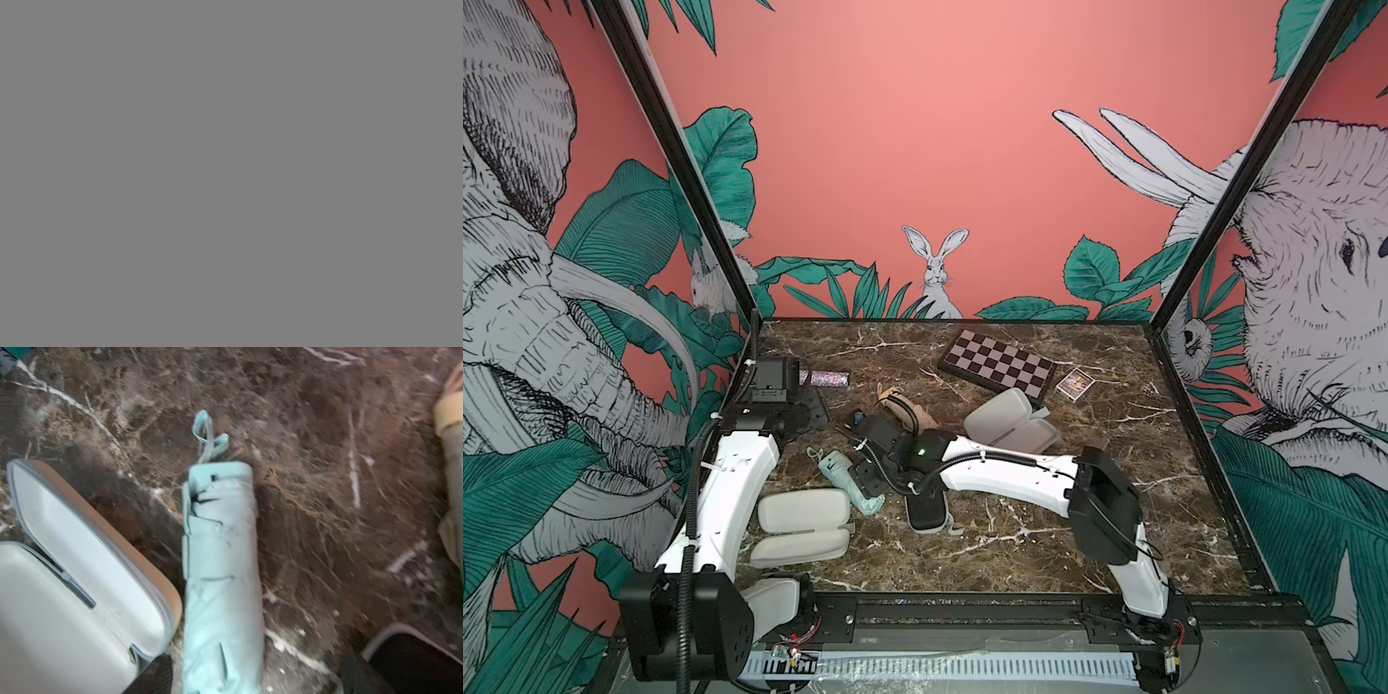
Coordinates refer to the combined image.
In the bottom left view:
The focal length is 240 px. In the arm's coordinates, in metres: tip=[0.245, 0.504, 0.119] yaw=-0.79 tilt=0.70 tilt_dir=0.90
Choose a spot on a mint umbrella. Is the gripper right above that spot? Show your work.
Mint umbrella: pixel (222, 584)
Where the gripper would land: (264, 633)
Offset right in the picture ≈ -0.029 m
Offset up in the picture ≈ 0.032 m
Picture right, in the arm's axes = (cos(yaw), sin(yaw)) = (cos(-0.79), sin(-0.79)) = (0.704, -0.710)
Picture up, in the arm's axes = (-sin(yaw), cos(yaw)) = (0.710, 0.704)
Move = offset right × picture right + offset up × picture up = -0.029 × (0.704, -0.710) + 0.032 × (0.710, 0.704) = (0.002, 0.043) m
Target = tip + move = (0.245, 0.504) + (0.002, 0.043) = (0.247, 0.547) m
Length of the move = √(0.002² + 0.043²) = 0.043 m
Lined up (within 0.02 m)? 0.043 ≥ 0.02, so no
